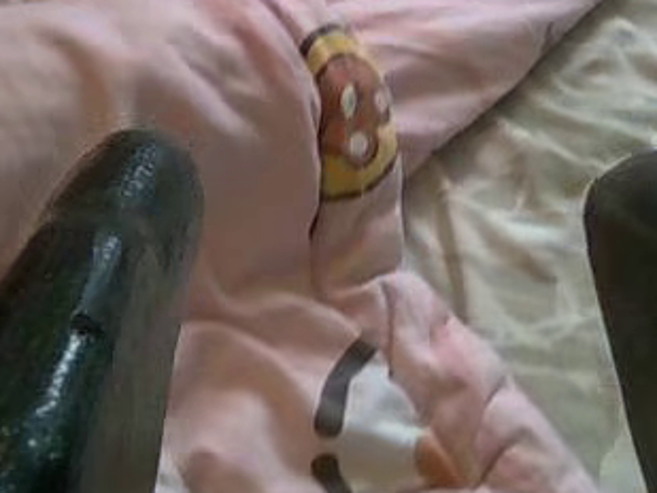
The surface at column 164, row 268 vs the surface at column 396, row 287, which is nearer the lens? surface at column 164, row 268
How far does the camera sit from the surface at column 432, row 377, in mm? 370
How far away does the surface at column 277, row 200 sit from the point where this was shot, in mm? 364
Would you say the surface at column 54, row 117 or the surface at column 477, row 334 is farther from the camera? surface at column 477, row 334
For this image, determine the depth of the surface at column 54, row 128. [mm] 290
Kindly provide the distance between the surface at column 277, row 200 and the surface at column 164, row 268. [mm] 276
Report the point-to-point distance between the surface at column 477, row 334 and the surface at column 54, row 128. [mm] 206
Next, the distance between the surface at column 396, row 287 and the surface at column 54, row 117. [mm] 176
